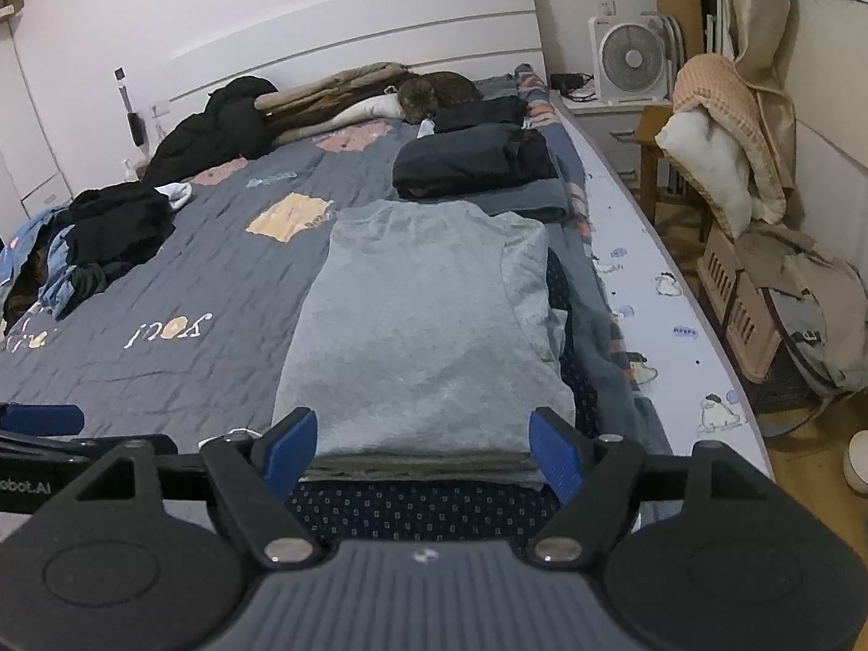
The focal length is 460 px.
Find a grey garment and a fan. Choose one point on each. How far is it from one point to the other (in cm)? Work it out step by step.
Grey garment: at (423, 358), depth ≈ 33.4 cm
Fan: at (630, 54), depth ≈ 124.7 cm
Gap across the image ≈ 110.0 cm
Depth gap = 124.7 − 33.4 = 91.3 cm
Total distance = √(gap across the image² + depth gap²) = √(110.0² + 91.3²) = 143.0 cm
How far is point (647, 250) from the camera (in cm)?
67.2
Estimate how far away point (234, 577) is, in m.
0.048
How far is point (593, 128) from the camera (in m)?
1.423
